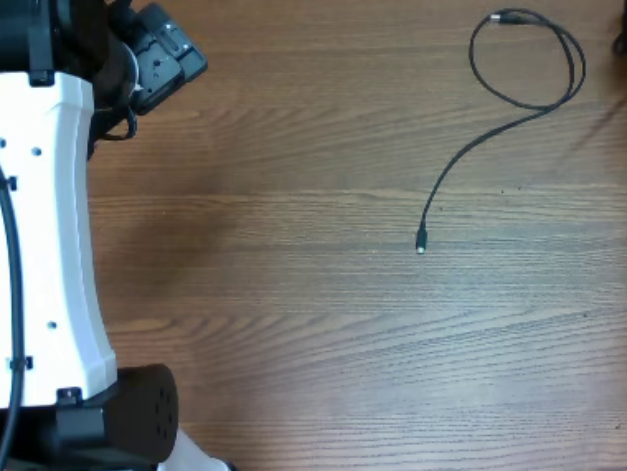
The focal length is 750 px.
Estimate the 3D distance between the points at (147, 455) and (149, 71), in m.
0.286
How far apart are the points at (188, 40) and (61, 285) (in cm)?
26.8
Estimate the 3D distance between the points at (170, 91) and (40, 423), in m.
0.265
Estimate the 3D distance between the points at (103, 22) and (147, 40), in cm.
13.5
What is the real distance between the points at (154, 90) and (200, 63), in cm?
4.6
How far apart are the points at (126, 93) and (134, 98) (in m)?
0.023
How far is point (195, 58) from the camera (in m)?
0.605
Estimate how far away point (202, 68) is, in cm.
60.5
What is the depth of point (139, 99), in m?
0.577
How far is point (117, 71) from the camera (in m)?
0.508
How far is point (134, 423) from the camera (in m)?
0.436
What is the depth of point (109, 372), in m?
0.435
